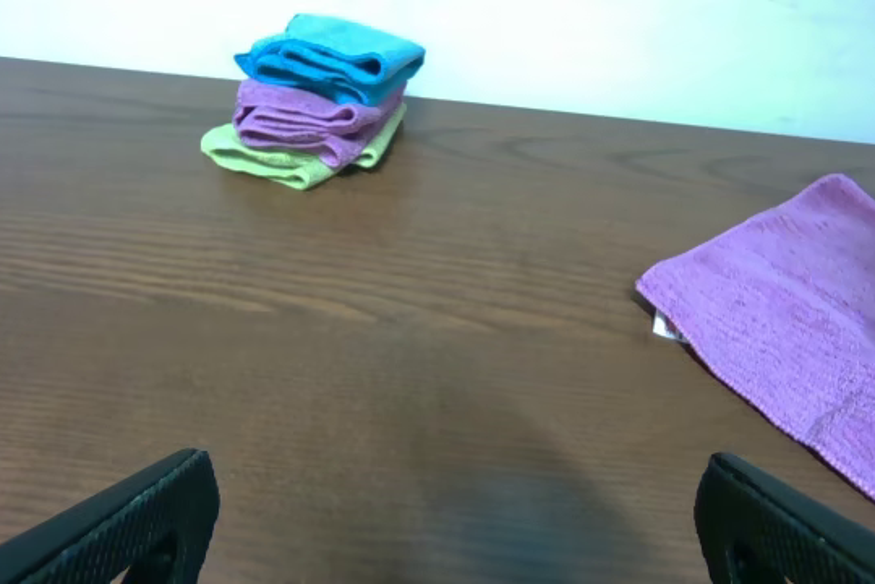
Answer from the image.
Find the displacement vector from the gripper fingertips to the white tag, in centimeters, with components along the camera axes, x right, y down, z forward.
(13.9, -1.0, 24.8)
